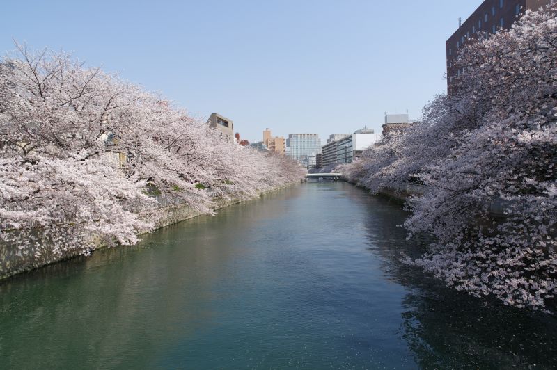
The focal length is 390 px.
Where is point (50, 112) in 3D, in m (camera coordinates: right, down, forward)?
(-8.95, -2.86, 15.23)

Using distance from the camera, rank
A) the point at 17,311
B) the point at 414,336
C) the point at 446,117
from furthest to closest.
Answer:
1. the point at 446,117
2. the point at 17,311
3. the point at 414,336

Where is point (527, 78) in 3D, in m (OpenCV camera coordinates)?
(6.20, -2.66, 9.66)

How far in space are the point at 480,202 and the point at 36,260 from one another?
1576cm

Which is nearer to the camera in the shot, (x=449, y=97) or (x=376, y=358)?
(x=376, y=358)

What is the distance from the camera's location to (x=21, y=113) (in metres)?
14.9

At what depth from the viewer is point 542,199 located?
7.33m

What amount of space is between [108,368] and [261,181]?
165 ft

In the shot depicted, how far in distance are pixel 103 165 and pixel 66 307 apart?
204 inches

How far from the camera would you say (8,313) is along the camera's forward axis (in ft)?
36.6

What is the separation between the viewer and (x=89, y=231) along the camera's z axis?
16.9 m

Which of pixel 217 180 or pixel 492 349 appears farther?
pixel 217 180

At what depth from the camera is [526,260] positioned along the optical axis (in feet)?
38.7

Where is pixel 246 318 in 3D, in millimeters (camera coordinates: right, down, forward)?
(-878, 3697, 10750)

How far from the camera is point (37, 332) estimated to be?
9.99 m

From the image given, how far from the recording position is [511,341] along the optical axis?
29.1 feet

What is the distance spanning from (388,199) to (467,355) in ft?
137

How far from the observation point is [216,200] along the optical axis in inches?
1547

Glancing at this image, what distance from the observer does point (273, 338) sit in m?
9.51

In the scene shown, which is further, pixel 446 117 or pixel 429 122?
pixel 429 122

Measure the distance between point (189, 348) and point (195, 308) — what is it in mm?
2528

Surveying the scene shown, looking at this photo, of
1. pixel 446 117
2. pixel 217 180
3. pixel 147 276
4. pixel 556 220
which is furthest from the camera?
pixel 217 180

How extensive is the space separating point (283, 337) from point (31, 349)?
19.4ft
